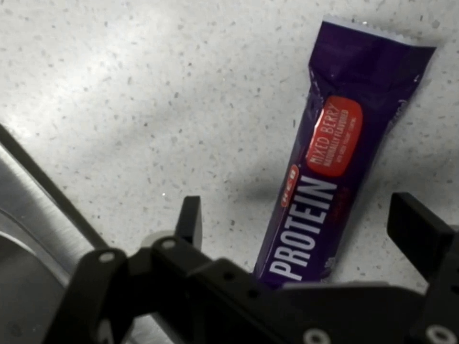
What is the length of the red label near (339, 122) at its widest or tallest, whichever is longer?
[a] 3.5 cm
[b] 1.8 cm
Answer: [a]
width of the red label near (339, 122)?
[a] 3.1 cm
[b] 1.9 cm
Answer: [b]
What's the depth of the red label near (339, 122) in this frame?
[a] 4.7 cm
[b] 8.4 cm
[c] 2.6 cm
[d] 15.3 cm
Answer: [d]
